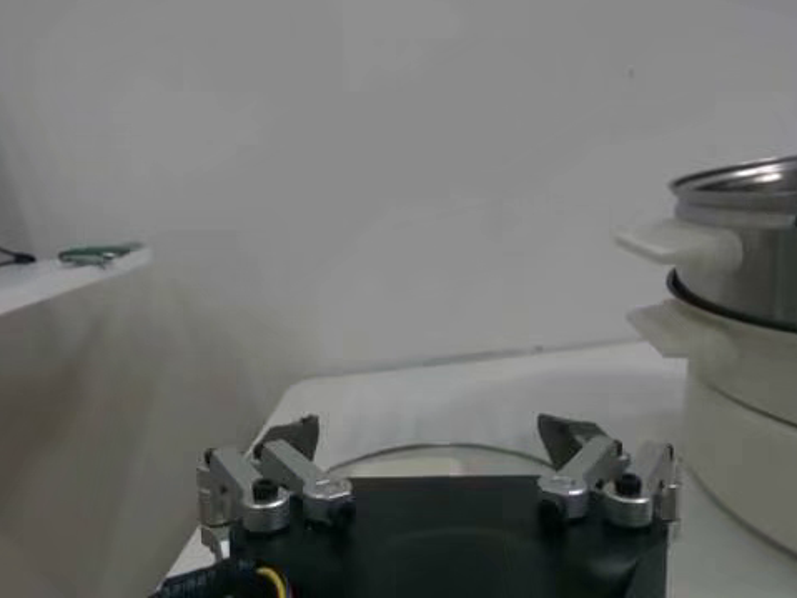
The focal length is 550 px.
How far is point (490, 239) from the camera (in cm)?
68.3
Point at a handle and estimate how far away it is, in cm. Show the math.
Pixel: (671, 244)
Edges: (618, 233), (741, 254)
Apparent size = √((741 − 618)² + (254 − 233)²) = 125 px
Physical size ≈ 7.9 cm
Distance from the camera = focal length × physical size / apparent size = 550 × 7.9 / 125 = 34.8 cm
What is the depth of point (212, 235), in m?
0.718
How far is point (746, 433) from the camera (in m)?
0.322
